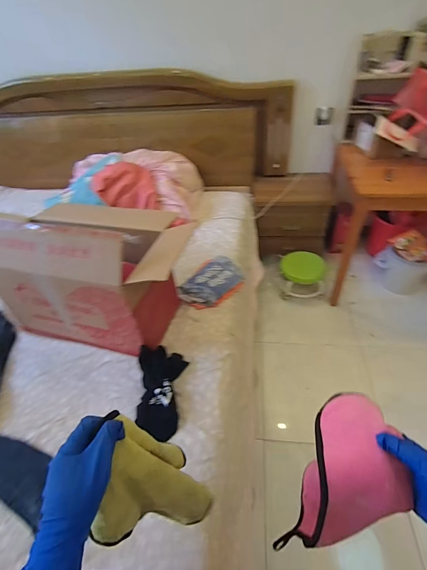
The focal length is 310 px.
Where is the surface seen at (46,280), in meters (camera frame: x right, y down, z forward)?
(-0.527, -0.015, 0.971)

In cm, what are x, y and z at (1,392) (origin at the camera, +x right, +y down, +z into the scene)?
(-70.0, 35.5, 101.8)

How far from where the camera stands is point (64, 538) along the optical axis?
283 mm

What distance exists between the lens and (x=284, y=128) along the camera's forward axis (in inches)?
67.97

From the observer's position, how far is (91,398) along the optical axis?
999 mm

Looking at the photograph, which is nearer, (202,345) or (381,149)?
(202,345)

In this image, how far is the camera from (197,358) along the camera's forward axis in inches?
41.46

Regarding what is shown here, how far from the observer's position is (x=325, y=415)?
0.442m

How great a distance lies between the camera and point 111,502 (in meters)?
0.359

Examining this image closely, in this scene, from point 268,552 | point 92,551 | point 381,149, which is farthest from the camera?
point 381,149

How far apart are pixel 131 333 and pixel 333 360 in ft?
3.360

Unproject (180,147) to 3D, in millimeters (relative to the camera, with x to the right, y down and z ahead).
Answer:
(-231, -973, 2182)

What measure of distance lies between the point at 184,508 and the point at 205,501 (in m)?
0.052

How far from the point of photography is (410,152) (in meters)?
1.419

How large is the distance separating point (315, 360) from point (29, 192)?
1.976 metres

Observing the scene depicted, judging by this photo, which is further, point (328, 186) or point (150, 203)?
point (328, 186)

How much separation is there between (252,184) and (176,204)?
57.7 cm

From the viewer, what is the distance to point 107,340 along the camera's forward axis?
109.1 centimetres

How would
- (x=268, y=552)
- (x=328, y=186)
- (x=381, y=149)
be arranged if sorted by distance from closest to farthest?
(x=268, y=552)
(x=381, y=149)
(x=328, y=186)

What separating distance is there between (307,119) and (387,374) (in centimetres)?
136.9

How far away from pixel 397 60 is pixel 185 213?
1.232 metres

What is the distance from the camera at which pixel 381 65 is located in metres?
1.462

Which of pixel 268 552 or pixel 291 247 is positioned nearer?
pixel 268 552
